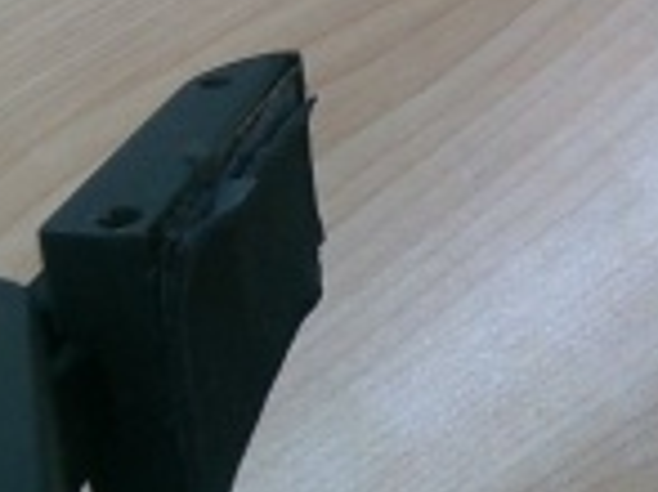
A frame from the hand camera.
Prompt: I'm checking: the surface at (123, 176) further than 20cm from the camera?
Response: No

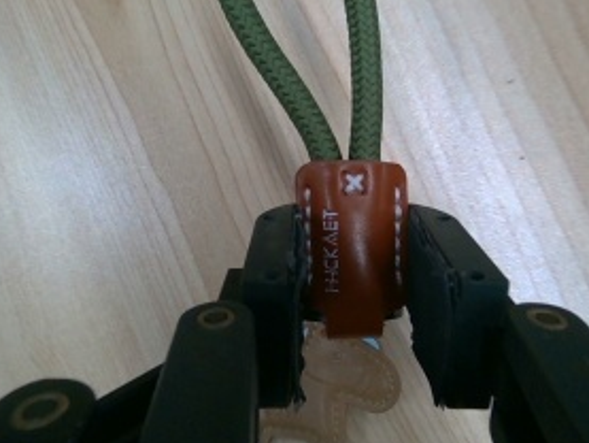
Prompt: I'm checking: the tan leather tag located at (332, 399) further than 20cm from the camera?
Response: No

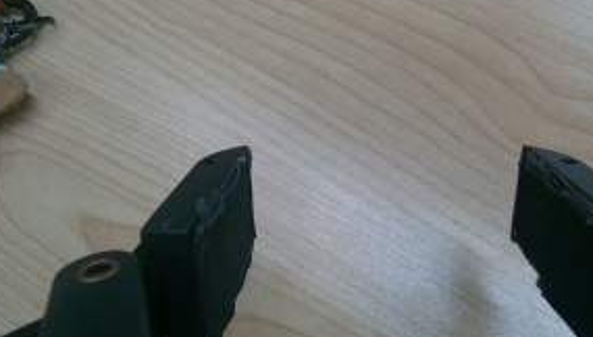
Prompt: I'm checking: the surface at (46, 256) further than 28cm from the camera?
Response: No

